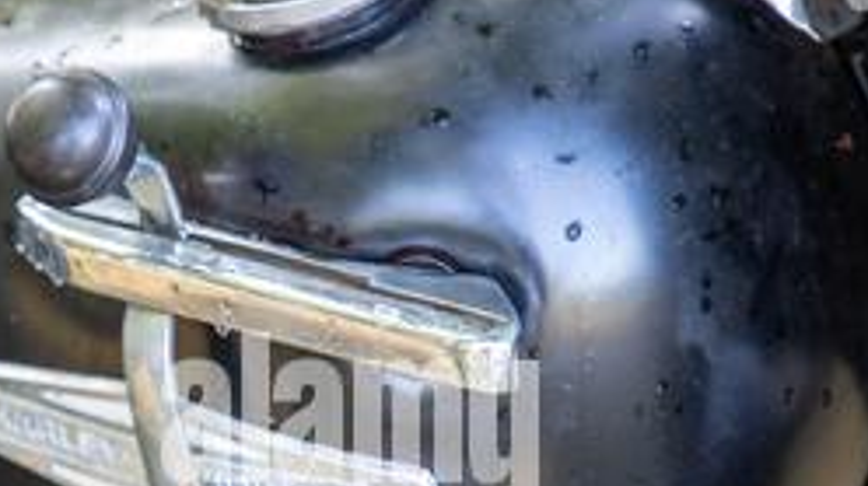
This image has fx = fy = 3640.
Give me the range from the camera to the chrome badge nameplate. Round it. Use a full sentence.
The depth of the chrome badge nameplate is 1.4 m.
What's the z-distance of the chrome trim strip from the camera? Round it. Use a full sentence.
The distance from the camera to the chrome trim strip is 1.3 m.
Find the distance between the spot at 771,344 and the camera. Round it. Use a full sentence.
The camera sees the spot at 771,344 at a depth of 1.4 m.
